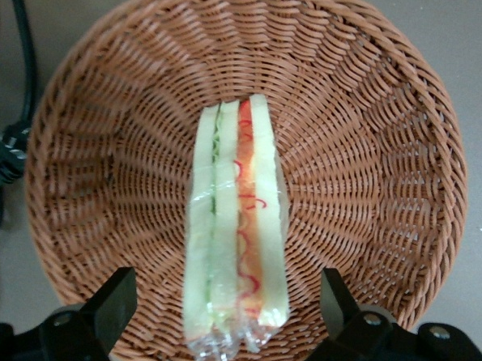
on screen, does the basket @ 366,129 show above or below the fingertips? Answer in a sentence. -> In the image, the basket @ 366,129 is above the fingertips.
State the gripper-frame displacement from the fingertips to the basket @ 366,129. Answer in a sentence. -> Reaching the basket @ 366,129 means the fingers travel 3.9 in to the right, 2.8 in up and 3.4 in forward.
